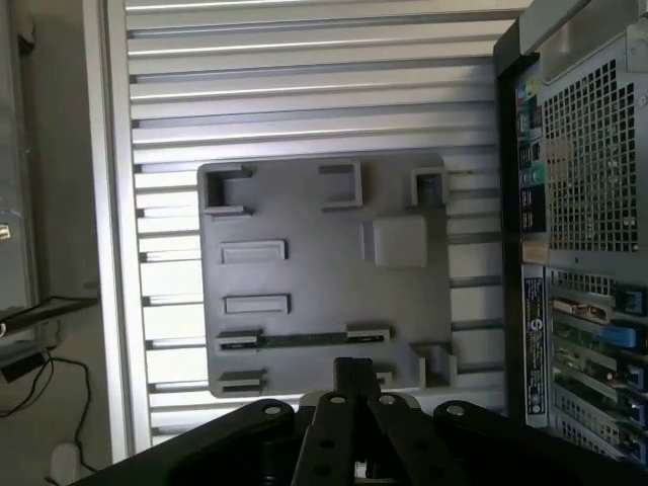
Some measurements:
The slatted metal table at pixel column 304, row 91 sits 36 cm from the camera.
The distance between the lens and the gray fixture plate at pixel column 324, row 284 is 35 cm.
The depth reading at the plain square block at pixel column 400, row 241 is 21 cm.
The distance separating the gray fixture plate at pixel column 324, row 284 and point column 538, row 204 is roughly 18 cm.
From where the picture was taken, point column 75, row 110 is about 120 cm away.
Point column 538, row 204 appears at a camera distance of 31 cm.
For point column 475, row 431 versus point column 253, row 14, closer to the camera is point column 475, row 431.
